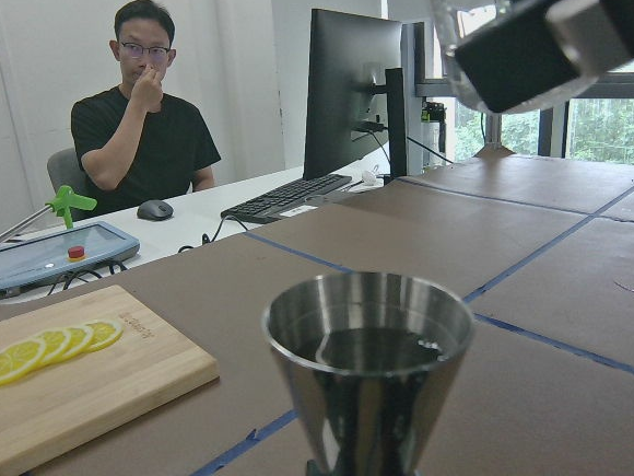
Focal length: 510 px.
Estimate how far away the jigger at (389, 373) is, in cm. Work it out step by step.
True span ≈ 4.1 cm
Edge pixels: (283, 373), (457, 373)
Span in the image = 457 - 283 = 174 px
Distance = focal length * true span / span in the image = 510 * 4.1 / 174 = 12.0 cm
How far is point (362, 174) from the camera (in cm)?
151.1
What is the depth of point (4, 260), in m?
0.974
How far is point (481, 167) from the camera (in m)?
1.183
